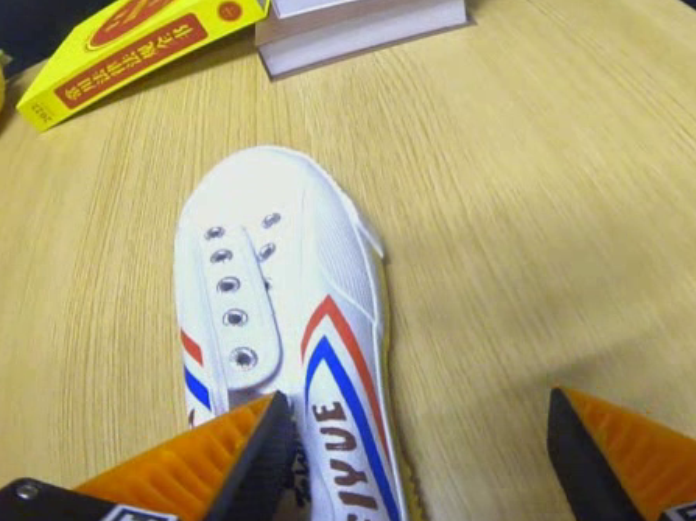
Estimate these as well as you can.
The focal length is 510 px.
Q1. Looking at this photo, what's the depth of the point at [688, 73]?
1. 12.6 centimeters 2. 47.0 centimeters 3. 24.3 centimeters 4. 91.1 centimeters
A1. 3. 24.3 centimeters

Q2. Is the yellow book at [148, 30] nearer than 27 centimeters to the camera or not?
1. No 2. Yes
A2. 1. No

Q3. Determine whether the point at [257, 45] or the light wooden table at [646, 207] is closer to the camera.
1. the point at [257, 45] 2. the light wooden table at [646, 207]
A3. 2. the light wooden table at [646, 207]

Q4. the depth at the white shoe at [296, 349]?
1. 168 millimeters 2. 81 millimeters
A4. 1. 168 millimeters

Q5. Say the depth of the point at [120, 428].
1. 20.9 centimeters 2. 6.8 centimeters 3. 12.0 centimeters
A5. 1. 20.9 centimeters

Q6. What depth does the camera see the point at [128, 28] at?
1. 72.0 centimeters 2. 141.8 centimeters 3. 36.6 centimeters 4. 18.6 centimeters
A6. 3. 36.6 centimeters

